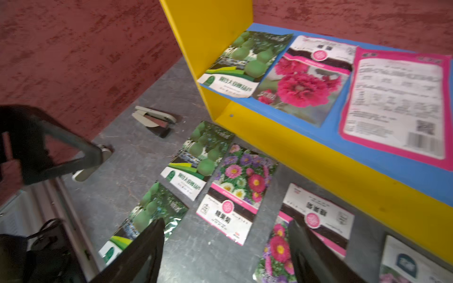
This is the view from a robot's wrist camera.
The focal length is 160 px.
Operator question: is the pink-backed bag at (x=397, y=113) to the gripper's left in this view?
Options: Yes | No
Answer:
No
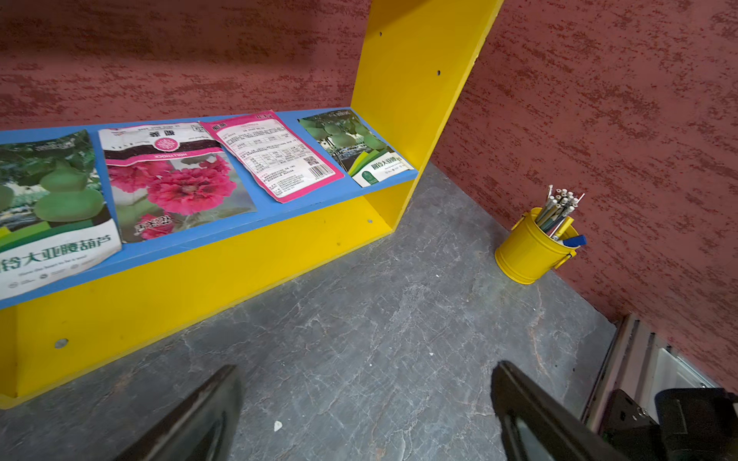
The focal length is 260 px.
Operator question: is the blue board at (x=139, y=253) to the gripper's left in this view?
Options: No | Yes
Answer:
Yes
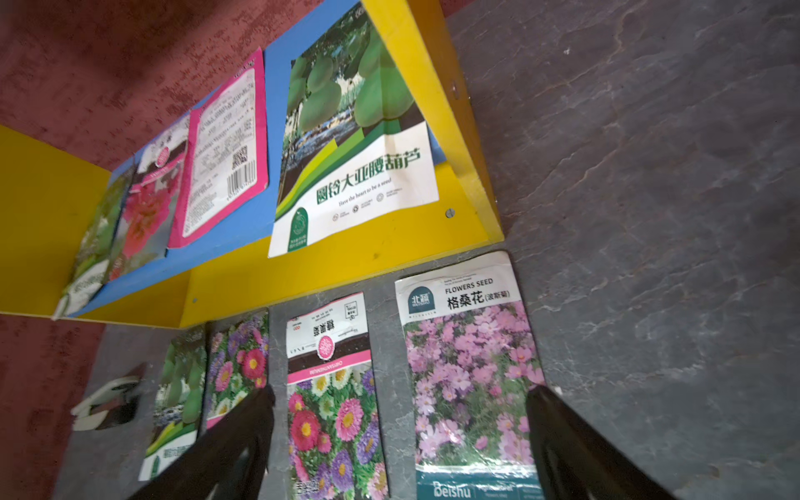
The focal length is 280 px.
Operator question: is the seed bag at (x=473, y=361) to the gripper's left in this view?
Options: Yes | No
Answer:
No
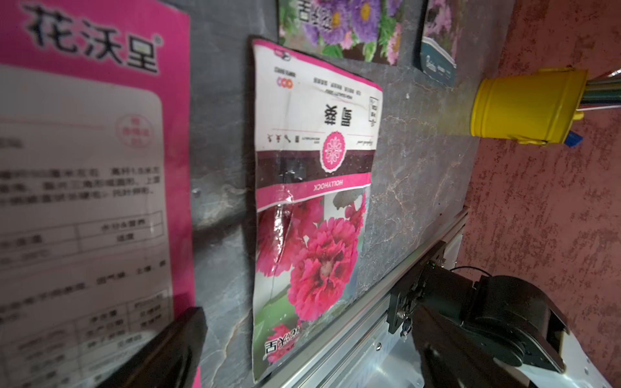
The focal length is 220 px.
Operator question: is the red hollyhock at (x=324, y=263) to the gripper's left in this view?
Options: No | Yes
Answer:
No
